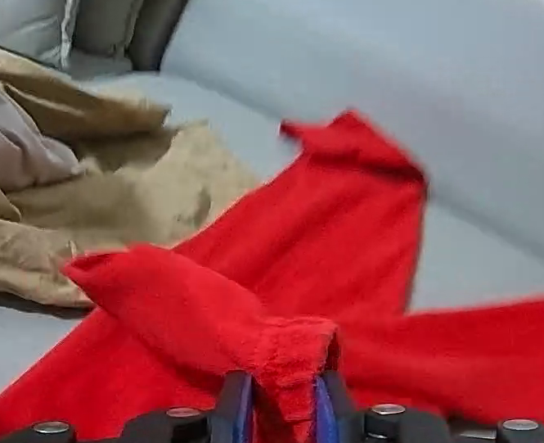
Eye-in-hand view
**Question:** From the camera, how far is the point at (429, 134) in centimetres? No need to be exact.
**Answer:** 67 centimetres.

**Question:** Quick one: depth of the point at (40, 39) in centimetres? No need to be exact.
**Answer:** 74 centimetres.

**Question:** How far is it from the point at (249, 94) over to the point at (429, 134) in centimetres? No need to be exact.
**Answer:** 25 centimetres.

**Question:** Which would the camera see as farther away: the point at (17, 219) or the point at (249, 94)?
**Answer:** The point at (249, 94).

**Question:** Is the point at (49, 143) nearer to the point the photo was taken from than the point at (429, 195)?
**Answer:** Yes.

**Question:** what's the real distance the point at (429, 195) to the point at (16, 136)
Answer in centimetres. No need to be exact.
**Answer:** 45 centimetres.

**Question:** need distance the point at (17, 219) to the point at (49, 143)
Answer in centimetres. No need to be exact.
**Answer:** 9 centimetres.

